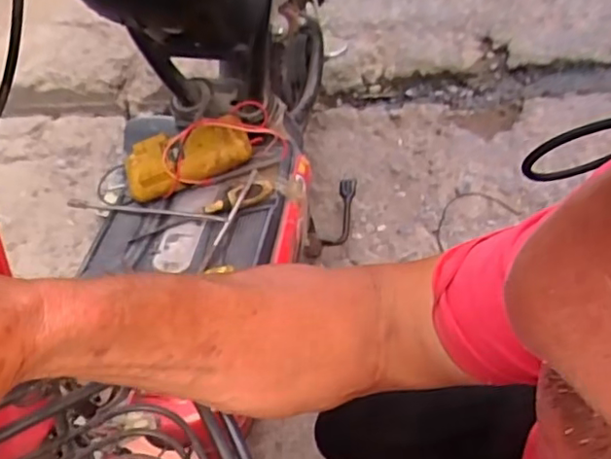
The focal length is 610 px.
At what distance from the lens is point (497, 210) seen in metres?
1.330

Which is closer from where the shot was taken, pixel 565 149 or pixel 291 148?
pixel 291 148

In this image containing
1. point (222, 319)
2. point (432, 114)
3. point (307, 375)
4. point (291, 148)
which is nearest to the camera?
point (222, 319)

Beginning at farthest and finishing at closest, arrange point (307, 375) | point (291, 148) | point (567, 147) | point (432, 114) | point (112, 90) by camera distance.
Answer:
point (112, 90) → point (432, 114) → point (567, 147) → point (291, 148) → point (307, 375)

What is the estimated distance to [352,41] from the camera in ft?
5.748

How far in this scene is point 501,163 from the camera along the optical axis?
1.395 meters

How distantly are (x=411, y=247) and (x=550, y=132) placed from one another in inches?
18.72

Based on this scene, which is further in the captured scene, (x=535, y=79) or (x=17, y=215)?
(x=535, y=79)

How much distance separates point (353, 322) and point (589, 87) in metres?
1.421

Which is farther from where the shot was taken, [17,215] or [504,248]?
[17,215]

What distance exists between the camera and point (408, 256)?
128.0 centimetres

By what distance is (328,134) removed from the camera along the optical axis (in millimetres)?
1530

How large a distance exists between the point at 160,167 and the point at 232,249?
0.581 ft

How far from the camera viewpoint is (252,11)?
817 millimetres

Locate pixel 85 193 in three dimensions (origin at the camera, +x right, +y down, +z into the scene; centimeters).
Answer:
(-54.1, -9.0, 149.5)

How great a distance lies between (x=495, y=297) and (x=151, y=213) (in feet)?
2.094

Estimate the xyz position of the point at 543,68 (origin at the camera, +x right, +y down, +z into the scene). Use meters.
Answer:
(0.637, -0.431, 1.630)

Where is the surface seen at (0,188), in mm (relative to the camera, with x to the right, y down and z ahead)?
(-748, -101, 1493)

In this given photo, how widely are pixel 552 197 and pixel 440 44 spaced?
644mm

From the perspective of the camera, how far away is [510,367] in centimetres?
34.6

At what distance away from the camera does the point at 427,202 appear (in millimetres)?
1371

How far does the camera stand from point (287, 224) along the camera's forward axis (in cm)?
90.6

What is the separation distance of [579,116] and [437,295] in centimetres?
128.0
